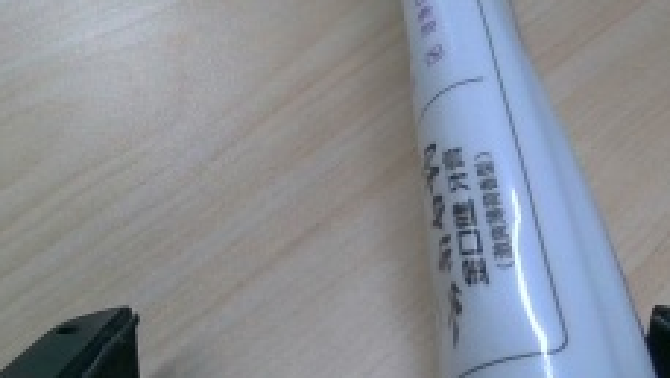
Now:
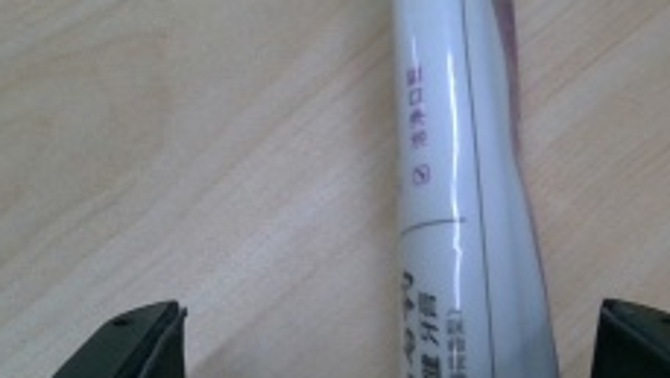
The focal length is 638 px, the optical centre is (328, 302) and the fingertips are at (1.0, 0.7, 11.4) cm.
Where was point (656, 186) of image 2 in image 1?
out of view
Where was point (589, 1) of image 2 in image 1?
out of view
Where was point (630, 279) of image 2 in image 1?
[666, 209]
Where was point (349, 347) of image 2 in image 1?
[372, 281]
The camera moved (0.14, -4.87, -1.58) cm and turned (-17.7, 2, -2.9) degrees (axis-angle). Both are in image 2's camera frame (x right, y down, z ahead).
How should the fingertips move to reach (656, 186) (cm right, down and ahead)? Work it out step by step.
Match in image 1: out of view, so can't triangulate
Estimated depth ≈ 14.0 cm
Right of the camera = (x − centre x) × depth ÷ focal length = (656 − 328) × 14.0 ÷ 638 = 7.2 cm
Down from the camera = (y − centre y) × depth ÷ focal length = (186 − 302) × 14.0 ÷ 638 = -2.5 cm
From the fingertips = (right, down, depth) − fingertips = (7.2, -2.5, 14.0) − (1.0, 0.7, 11.4) = (6.2, -3.2, 2.6) cm
If I closed now, would that point be between the fingertips? no
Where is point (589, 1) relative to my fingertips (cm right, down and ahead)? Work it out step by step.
Match in image 1: out of view, so can't triangulate
Estimated depth ≈ 14.7 cm
Right of the camera = (x − centre x) × depth ÷ focal length = (589 − 328) × 14.7 ÷ 638 = 6.0 cm
Down from the camera = (y − centre y) × depth ÷ focal length = (1 − 302) × 14.7 ÷ 638 = -6.9 cm
From the fingertips = (right, down, depth) − fingertips = (6.0, -6.9, 14.7) − (1.0, 0.7, 11.4) = (5.0, -7.6, 3.3) cm
If I closed now, would that point be between the fingertips? no
